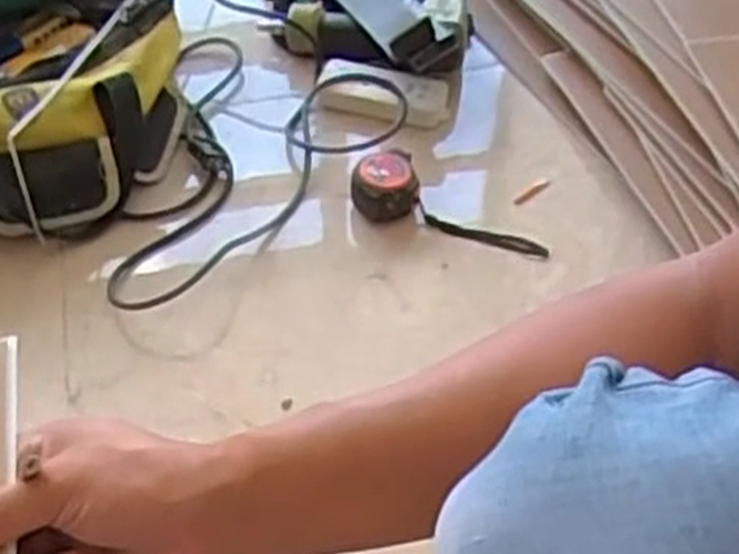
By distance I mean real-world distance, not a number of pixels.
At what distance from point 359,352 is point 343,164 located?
21.7 cm

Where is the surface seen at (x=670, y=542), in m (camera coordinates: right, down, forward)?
(0.076, 0.068, 0.268)

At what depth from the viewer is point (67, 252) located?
0.944 metres

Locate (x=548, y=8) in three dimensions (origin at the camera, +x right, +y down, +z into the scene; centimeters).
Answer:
(18.7, -28.4, 113.8)

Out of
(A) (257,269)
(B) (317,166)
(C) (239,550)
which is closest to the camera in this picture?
(C) (239,550)

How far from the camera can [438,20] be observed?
107.7 centimetres

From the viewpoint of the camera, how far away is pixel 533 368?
453 millimetres

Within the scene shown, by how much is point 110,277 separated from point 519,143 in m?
0.424

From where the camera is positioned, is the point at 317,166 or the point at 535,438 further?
the point at 317,166

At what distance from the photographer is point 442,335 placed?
2.982 ft

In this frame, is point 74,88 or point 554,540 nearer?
point 554,540

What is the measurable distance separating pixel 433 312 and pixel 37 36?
1.596ft

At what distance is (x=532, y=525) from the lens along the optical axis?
0.289 m

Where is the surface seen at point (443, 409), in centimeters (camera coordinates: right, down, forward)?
(3.1, 5.8, 45.0)

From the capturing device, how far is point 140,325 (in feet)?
2.930

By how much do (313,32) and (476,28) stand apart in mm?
173

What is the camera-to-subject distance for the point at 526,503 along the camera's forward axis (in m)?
0.295

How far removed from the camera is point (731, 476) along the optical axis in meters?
0.279

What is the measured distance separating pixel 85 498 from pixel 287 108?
2.485 ft

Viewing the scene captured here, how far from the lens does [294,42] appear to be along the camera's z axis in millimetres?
1126

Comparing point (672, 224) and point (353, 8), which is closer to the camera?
point (672, 224)

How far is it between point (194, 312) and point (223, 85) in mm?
347

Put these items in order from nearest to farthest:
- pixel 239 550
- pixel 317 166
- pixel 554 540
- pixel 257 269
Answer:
pixel 554 540 < pixel 239 550 < pixel 257 269 < pixel 317 166
